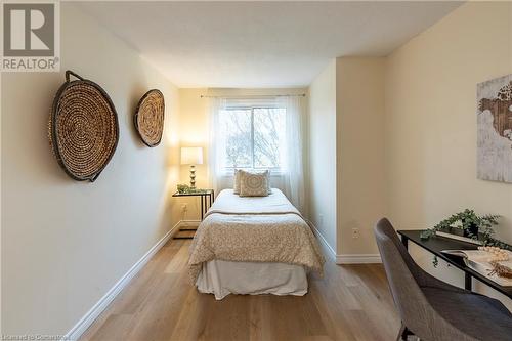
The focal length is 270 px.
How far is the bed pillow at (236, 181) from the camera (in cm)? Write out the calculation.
Edges: (236, 168), (236, 194)
Actual size ≈ 38.9 cm
Size in the image = 194 − 168 = 26 px
Distance = focal length × actual size / size in the image = 270 × 38.9 / 26 = 404.0 cm
